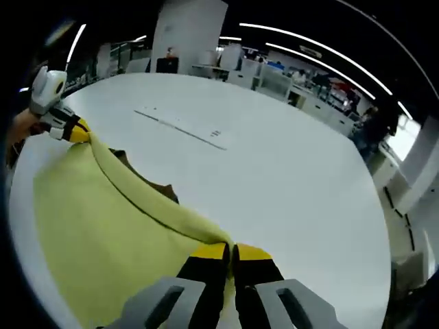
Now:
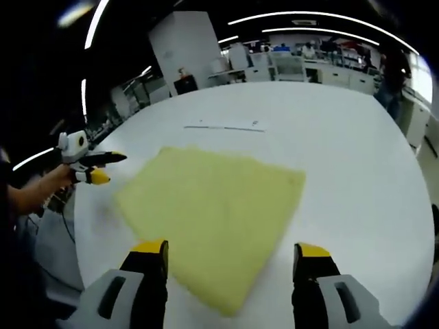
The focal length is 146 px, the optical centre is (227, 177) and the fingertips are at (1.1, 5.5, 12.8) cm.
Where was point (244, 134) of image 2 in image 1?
[193, 145]
